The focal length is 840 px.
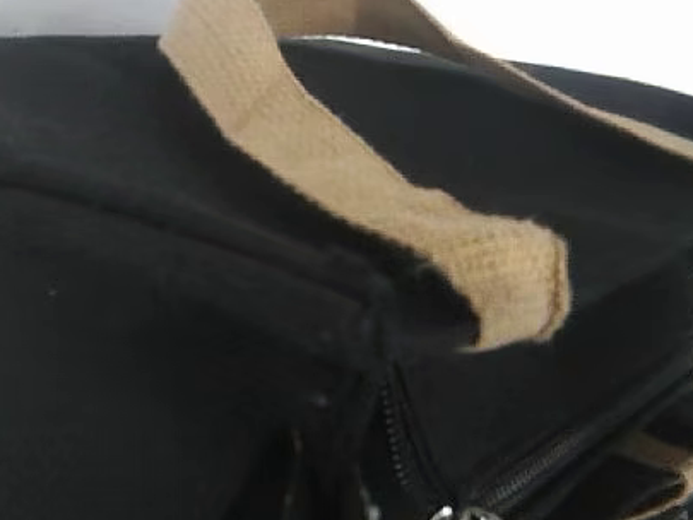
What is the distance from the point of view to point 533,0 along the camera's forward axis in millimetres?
438

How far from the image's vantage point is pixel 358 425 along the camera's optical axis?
0.11 metres

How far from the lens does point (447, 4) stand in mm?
405

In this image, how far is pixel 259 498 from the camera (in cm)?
9.4

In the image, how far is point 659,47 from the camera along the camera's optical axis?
51.0 centimetres

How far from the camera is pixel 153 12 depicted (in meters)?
0.32

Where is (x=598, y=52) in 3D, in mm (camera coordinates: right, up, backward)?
(139, 115, -476)

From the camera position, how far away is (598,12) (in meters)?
0.47

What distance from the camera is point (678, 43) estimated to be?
52.1 centimetres

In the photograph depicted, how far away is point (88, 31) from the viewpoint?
30.2 cm
